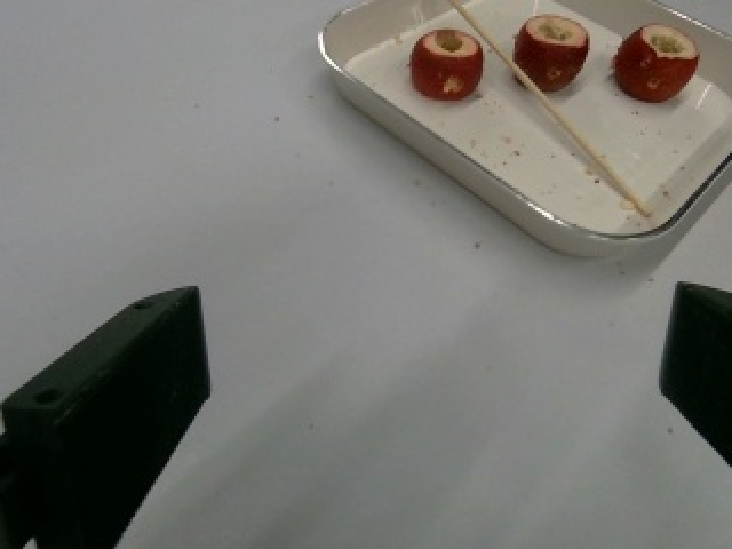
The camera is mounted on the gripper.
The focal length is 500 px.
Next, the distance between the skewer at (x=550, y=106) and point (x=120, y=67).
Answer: 0.18 m
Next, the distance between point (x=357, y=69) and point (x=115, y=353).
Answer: 0.17 m
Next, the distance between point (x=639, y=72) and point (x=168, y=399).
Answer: 0.21 m
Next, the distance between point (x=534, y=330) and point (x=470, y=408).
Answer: 0.03 m
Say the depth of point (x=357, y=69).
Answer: 0.21 m
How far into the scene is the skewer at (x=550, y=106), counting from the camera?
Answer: 0.19 m
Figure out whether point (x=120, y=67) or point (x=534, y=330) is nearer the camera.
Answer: point (x=534, y=330)
